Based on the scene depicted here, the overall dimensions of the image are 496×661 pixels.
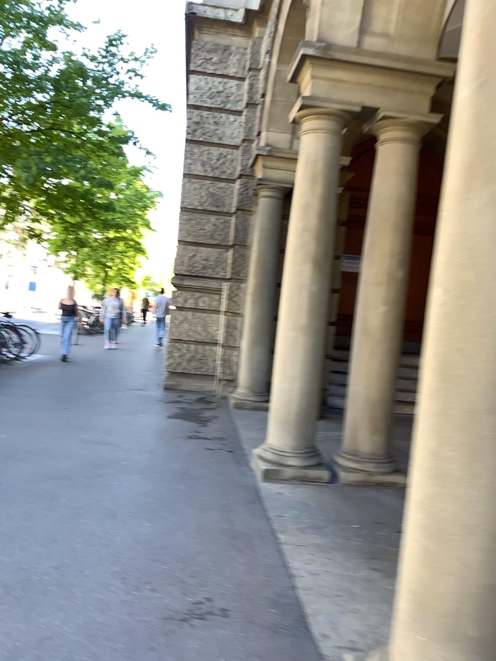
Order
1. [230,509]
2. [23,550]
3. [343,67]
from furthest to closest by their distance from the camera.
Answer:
1. [343,67]
2. [230,509]
3. [23,550]

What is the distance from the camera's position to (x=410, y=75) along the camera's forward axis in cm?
457

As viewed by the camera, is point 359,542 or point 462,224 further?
point 359,542

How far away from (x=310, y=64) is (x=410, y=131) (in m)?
1.02

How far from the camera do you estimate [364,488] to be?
445 cm

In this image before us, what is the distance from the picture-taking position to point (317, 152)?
461 cm

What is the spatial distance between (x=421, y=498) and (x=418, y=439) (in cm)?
19

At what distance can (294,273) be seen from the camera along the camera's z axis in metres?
4.61

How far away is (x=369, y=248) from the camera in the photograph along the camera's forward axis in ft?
15.4

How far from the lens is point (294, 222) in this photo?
4.59m

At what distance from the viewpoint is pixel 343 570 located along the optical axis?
10.0ft

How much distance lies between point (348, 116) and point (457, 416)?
367cm

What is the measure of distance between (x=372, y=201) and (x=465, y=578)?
3.54 m

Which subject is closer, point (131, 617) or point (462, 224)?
point (462, 224)

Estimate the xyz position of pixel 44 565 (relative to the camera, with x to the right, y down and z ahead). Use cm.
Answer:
(-108, 124, 290)

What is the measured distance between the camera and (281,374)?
4.76 m

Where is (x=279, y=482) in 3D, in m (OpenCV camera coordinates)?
(0.24, 1.24, 4.45)

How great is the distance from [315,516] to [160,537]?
1.11 m

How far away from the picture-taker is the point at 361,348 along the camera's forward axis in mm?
4750

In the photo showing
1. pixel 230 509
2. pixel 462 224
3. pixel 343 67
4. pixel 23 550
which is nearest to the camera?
pixel 462 224

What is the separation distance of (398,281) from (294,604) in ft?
9.42

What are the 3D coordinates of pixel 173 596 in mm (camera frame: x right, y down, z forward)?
(-370, 1303, 2689)
